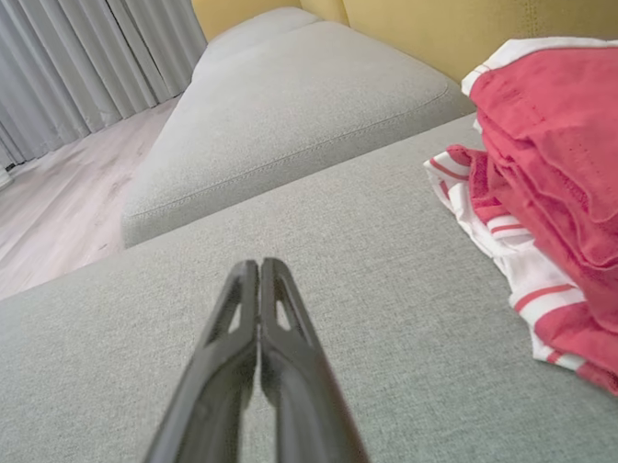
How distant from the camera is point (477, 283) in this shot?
0.789 ft

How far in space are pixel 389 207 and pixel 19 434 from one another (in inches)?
10.91

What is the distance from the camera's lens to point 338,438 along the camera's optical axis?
0.201ft

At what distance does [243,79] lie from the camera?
1012 mm

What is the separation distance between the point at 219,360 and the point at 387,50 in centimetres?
89.4

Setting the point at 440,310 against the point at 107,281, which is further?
the point at 107,281

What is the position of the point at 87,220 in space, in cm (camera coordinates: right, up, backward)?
(-90.4, 4.4, -176.3)

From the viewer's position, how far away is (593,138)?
0.201m

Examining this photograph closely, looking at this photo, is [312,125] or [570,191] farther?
[312,125]

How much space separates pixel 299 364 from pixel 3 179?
3641mm

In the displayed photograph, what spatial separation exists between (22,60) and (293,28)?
110.10 inches

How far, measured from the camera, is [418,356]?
21.3 cm

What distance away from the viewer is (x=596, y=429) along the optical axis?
0.556 ft

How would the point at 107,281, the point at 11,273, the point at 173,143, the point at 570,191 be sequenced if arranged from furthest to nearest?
1. the point at 11,273
2. the point at 173,143
3. the point at 107,281
4. the point at 570,191

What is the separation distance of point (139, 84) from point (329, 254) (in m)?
3.676

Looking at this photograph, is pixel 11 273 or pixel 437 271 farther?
pixel 11 273

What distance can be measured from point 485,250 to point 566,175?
70 mm

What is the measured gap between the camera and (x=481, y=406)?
187 millimetres

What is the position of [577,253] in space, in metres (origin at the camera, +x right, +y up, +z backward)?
(0.100, -0.008, -0.182)

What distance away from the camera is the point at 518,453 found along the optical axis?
6.68 inches

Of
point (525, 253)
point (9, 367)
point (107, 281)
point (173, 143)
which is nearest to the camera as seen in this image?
point (525, 253)

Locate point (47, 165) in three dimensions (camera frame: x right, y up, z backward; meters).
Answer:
(-1.885, 0.477, -3.075)

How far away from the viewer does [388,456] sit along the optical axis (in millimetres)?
180
